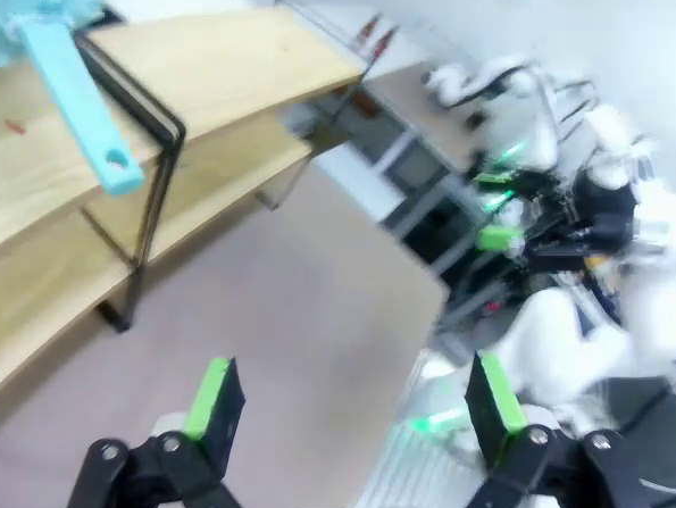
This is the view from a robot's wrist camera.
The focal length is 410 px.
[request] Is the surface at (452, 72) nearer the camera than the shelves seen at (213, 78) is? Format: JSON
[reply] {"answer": false}
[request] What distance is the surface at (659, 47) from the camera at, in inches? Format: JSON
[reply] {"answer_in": 80.7}
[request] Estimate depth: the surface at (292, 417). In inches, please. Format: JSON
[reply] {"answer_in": 23.8}
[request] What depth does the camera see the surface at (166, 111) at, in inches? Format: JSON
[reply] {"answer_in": 12.2}
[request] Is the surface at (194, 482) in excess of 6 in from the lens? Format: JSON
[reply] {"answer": false}
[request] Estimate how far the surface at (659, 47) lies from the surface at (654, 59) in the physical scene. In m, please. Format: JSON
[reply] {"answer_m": 0.109}
